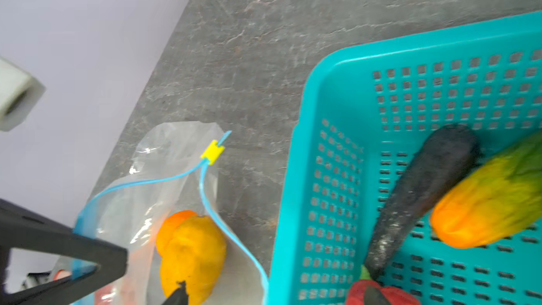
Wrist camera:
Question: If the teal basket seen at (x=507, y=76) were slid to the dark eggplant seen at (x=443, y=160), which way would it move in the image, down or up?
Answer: down

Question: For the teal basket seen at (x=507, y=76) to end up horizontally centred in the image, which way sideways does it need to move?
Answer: left

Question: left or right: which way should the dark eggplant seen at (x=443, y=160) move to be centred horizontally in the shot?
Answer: left

